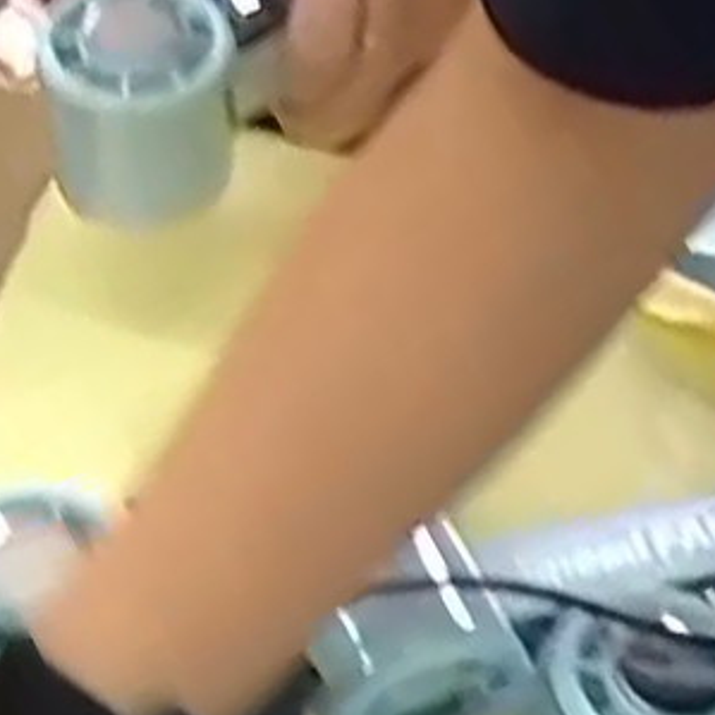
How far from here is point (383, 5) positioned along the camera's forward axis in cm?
50.4

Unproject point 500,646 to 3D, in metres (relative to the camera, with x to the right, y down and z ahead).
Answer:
(0.037, 0.074, 0.405)

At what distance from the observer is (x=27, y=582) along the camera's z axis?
389 millimetres

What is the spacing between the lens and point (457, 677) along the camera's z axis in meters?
0.40

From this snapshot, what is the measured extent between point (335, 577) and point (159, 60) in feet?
0.63

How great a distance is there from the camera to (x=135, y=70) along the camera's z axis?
18.06 inches

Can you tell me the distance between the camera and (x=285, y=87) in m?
0.52

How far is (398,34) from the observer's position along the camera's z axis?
0.51m

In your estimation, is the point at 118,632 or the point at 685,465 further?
the point at 685,465

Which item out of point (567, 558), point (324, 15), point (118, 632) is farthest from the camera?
point (324, 15)

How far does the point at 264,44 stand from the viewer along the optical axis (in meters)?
0.50

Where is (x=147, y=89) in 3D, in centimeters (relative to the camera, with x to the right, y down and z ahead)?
(-6.0, -7.6, 45.8)

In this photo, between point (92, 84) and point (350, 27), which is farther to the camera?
point (350, 27)

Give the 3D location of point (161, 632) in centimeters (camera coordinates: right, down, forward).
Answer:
(-3.9, 5.5, 31.7)

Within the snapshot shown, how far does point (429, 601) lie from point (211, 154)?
16.2cm

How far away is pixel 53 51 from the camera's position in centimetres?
47.1

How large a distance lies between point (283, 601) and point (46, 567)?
0.296ft

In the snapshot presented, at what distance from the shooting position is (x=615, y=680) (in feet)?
1.27

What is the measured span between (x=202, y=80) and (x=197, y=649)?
20.1 cm

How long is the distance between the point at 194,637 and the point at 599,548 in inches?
6.44

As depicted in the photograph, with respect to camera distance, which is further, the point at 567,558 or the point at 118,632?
the point at 567,558

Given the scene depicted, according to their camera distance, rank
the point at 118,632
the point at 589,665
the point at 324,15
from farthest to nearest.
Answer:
the point at 324,15 → the point at 589,665 → the point at 118,632

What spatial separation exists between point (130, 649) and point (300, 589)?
37mm
